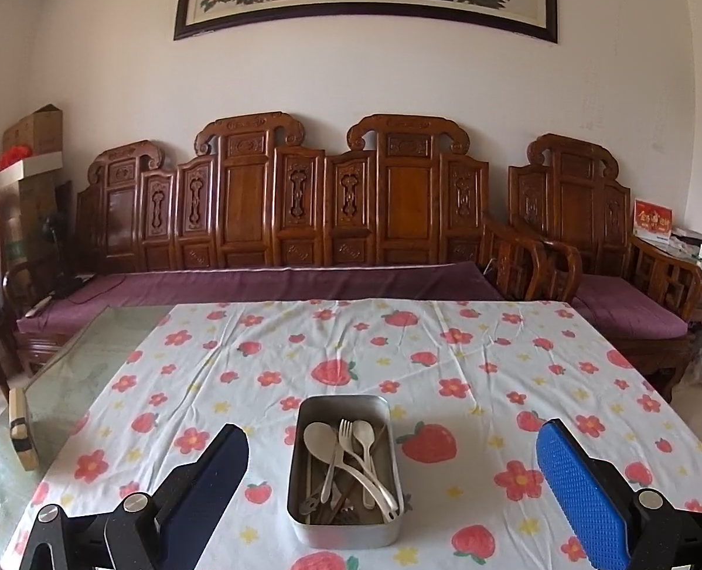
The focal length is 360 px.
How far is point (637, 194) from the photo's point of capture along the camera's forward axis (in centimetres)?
141.9

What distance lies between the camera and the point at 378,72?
138.3 cm

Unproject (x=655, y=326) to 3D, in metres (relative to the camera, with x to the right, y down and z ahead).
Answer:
(1.067, 0.117, 0.933)

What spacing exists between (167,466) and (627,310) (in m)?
1.427

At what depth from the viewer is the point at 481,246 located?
1.479 meters

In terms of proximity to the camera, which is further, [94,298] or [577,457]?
[94,298]

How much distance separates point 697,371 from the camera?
1.128 metres

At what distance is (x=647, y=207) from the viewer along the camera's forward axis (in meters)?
1.375

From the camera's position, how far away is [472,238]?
1.486 m

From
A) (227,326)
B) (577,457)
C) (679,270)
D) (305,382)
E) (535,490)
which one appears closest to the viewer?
(577,457)

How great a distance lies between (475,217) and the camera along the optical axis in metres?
1.472

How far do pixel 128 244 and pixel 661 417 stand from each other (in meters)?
2.074

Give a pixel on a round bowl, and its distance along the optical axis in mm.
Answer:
(319,441), 429 mm

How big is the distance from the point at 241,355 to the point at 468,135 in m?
1.328

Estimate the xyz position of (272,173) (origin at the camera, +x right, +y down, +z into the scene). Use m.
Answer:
(-0.343, -0.483, 1.488)

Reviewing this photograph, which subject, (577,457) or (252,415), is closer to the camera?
(577,457)

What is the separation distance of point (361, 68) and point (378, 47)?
0.430 feet

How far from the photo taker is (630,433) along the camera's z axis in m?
0.416
